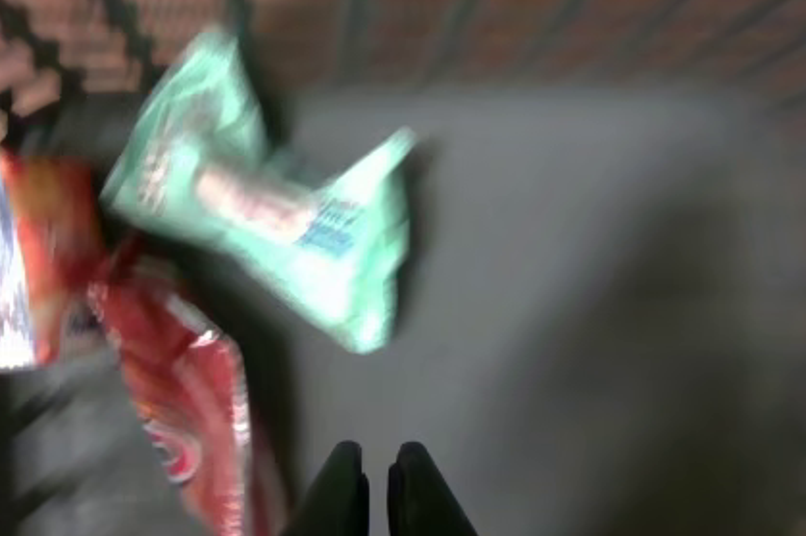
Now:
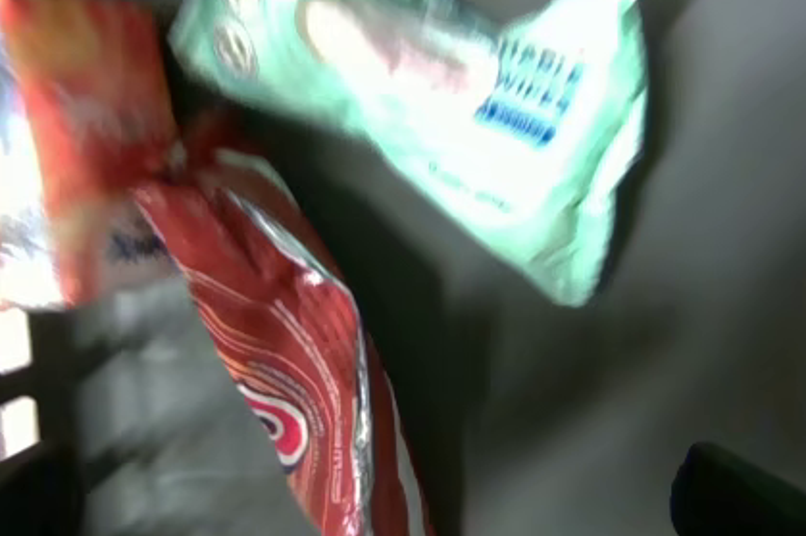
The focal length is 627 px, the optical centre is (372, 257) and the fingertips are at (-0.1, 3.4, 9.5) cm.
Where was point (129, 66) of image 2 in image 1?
[77, 207]
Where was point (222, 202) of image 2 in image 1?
[141, 296]
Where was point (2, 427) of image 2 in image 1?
out of view
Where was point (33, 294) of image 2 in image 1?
[14, 359]
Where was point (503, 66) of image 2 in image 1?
[314, 212]
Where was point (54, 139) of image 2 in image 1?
[36, 256]
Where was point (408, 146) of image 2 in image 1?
[258, 259]
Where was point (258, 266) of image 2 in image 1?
[166, 336]
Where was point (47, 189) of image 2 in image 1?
[29, 288]
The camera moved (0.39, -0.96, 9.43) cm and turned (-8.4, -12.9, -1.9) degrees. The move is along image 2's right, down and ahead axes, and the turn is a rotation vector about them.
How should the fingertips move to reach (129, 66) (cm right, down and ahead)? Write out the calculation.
In image 1: (77, 207)
Lens distortion: small
Without the rotation = (77, 207) rotated by (8.4, 12.9, 1.9) degrees = (234, 113)
Disparity in x = 234 - 129 = 105 px
Pixels from centre = 234 - 372 = -138 px
Depth = (focal length * move right - pixels from centre * move ahead) / disparity = (627 * 0.39 - (-138) * 9.43) / 105 = (244.53 - (-1301.34)) / 105 = 1545.87 / 105 = 14.7 cm
Right of the camera = (x - centre x) * depth / focal length = (129 - 372) * 14.7 / 627 = -5.7 cm
Down from the camera = (y - centre y) * depth / focal length = (66 - 257) * 14.7 / 627 = -4.5 cm
Offset = (right, down, depth) - fingertips = (-5.7, -4.5, 14.7) - (-0.1, 3.4, 9.5) = (-5.6, -7.9, 5.2) cm
Would the fingertips close on that exact spot? no
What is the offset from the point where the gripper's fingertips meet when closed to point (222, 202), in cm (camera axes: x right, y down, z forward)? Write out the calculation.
In image 1: (141, 296)
Lens distortion: small
Without the rotation = (141, 296) rotated by (8.4, 12.9, 1.9) degrees = (292, 199)
Disparity in x = 292 - 222 = 70 px
Pixels from centre = 292 - 372 = -80 px
Depth = (focal length * move right - pixels from centre * move ahead) / disparity = (627 * 0.39 - (-80) * 9.43) / 70 = (244.53 - (-754.4)) / 70 = 998.93 / 70 = 14.3 cm
Right of the camera = (x - centre x) * depth / focal length = (222 - 372) * 14.3 / 627 = -3.4 cm
Down from the camera = (y - centre y) * depth / focal length = (202 - 257) * 14.3 / 627 = -1.3 cm
Offset = (right, down, depth) - fingertips = (-3.4, -1.3, 14.3) - (-0.1, 3.4, 9.5) = (-3.3, -4.7, 4.8) cm
Would the fingertips close on that exact spot? no
